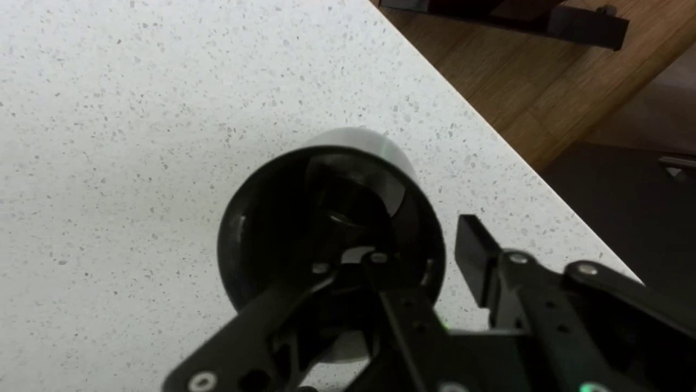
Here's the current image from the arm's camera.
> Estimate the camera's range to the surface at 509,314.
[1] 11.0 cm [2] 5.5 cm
[1]
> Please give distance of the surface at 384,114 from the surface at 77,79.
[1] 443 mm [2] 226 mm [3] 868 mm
[2]
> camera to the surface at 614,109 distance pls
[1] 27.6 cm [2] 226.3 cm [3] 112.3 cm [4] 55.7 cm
[3]
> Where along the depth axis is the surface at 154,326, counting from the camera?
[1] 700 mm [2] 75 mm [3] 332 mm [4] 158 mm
[3]
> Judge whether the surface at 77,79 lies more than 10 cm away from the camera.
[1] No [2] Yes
[2]
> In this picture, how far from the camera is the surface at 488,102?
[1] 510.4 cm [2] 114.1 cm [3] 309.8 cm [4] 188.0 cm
[2]
